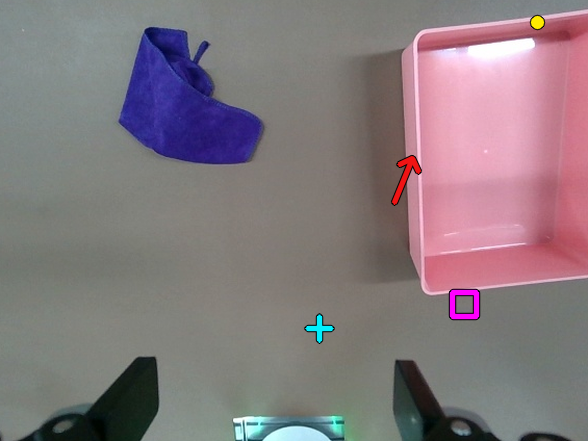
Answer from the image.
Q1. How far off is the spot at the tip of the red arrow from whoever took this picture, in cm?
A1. 51.5 centimetres

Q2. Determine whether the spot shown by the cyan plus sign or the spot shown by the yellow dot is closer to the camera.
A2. The spot shown by the yellow dot

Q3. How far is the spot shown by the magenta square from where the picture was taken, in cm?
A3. 63.8 centimetres

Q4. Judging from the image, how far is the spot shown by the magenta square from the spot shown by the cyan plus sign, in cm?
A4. 23.6 centimetres

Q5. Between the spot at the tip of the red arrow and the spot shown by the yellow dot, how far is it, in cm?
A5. 20.1 centimetres

